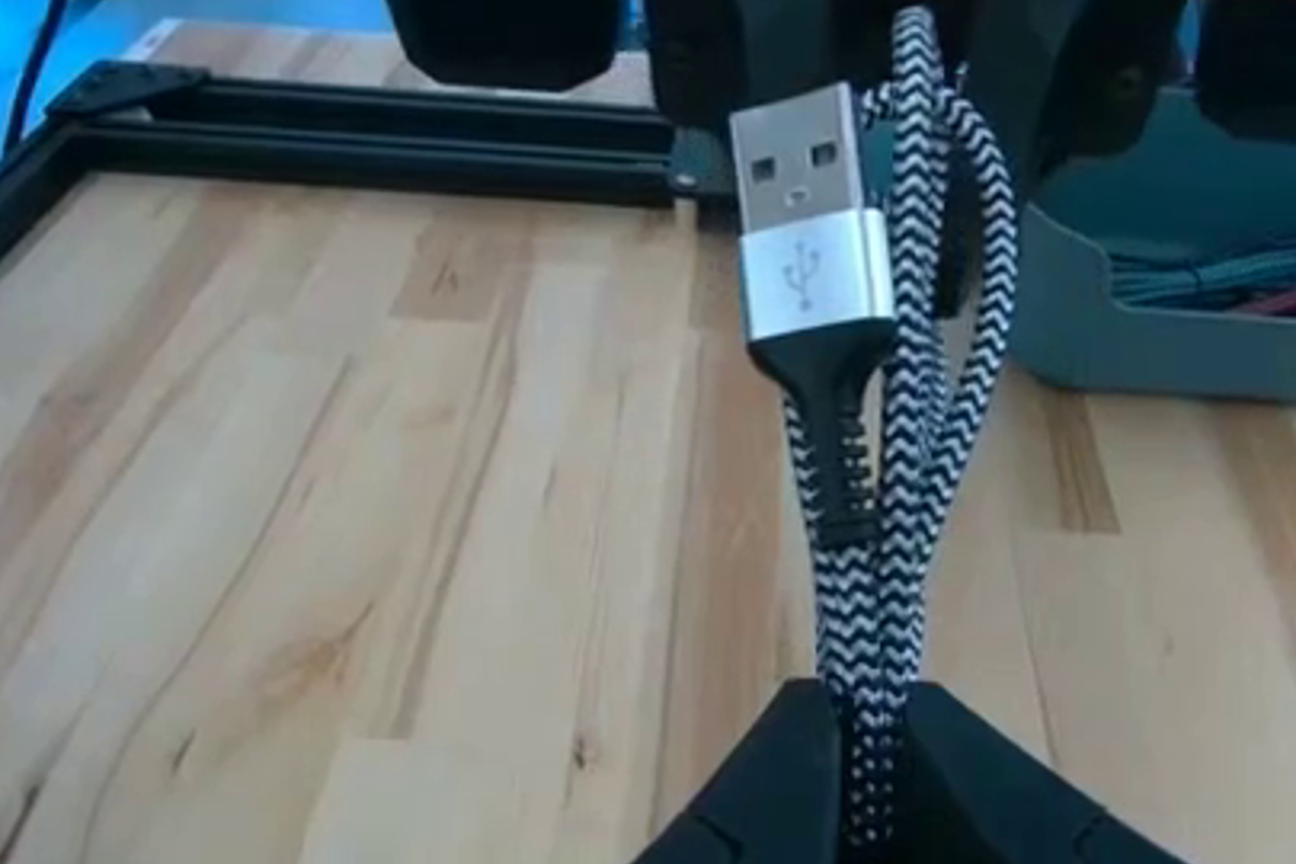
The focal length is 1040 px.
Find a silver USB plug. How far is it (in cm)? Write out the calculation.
Location: (811, 248)
Endpoints: (744, 219), (865, 203)
Size in the image = √((865 - 744)² + (219 - 203)²) = 122 px
Actual size ≈ 1.3 cm
Distance from the camera = focal length × actual size / size in the image = 1040 × 1.3 / 122 = 11.1 cm
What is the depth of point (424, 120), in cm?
56.3
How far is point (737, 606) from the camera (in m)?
0.362
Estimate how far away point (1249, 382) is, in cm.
44.2
